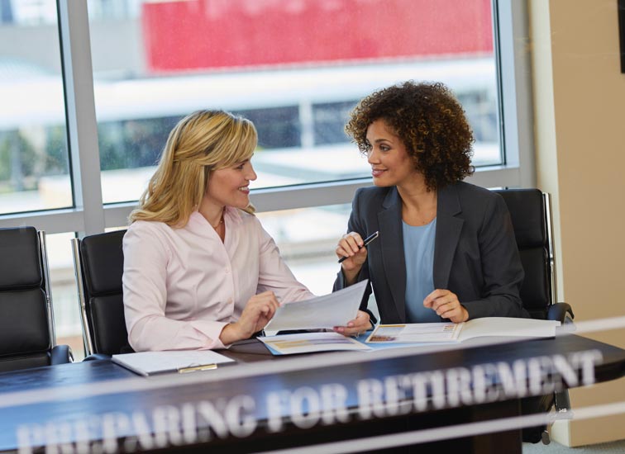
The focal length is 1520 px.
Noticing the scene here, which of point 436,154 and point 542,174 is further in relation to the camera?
point 542,174

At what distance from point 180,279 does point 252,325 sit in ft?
1.72

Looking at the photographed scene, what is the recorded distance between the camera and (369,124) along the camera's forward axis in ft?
16.0

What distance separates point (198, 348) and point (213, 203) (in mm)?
826

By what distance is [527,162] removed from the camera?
6.40 m

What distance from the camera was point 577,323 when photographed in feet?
20.4

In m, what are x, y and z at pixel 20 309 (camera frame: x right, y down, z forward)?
(-0.89, 0.25, 4.62)

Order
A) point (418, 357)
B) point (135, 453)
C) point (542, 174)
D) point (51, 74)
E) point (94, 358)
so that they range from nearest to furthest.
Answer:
point (135, 453), point (418, 357), point (94, 358), point (51, 74), point (542, 174)

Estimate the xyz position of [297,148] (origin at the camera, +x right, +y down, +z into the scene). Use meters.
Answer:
(-0.06, -0.31, 5.99)

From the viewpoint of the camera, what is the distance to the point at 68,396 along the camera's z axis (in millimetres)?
3081

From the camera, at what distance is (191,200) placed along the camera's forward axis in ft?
14.4

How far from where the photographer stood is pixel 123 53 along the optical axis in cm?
551

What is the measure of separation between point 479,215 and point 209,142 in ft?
2.75

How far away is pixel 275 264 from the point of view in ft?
15.5

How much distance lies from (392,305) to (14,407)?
1.82 m

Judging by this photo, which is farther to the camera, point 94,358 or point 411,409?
point 94,358

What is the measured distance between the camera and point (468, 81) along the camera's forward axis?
6.43 metres

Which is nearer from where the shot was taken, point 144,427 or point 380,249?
point 144,427

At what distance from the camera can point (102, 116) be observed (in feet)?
18.0

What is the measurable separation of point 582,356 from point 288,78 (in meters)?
2.92

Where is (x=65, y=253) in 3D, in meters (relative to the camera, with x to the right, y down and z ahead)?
(-0.89, 0.10, 5.49)

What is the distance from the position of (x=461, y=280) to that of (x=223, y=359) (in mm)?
1191

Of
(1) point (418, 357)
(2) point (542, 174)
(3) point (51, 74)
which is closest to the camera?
(1) point (418, 357)
